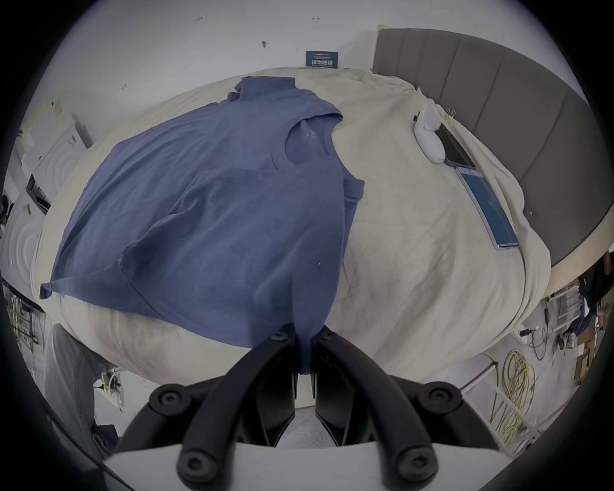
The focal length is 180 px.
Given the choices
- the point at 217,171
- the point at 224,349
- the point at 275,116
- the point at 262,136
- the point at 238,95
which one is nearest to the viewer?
the point at 224,349

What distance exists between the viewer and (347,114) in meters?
0.264

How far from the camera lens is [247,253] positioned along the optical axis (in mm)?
154

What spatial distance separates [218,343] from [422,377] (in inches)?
6.82

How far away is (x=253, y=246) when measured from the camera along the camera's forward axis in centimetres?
15.5

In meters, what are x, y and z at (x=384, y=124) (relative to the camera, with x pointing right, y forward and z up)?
(0.135, 0.255, 0.214)

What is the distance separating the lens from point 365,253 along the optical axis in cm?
15.2

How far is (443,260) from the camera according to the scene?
0.144 meters

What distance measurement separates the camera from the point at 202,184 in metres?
0.185

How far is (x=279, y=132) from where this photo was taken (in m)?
0.233

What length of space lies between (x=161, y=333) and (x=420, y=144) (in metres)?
0.426

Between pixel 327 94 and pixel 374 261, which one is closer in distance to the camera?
pixel 374 261

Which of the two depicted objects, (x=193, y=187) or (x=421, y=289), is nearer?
(x=421, y=289)

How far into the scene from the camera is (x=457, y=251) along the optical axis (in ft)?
0.484

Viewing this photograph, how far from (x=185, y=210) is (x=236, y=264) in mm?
97

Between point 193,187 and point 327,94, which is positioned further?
point 327,94

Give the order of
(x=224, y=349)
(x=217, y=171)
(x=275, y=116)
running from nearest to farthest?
(x=224, y=349)
(x=217, y=171)
(x=275, y=116)

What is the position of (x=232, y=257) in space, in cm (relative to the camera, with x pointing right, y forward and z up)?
(-6.7, 15.4, -1.1)

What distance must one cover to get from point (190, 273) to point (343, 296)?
0.143 m

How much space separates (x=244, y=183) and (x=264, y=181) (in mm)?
24

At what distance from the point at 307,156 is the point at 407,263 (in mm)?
167

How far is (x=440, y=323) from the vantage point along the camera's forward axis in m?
0.120

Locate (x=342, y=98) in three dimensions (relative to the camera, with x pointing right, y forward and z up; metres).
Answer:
(0.077, 0.306, 0.319)
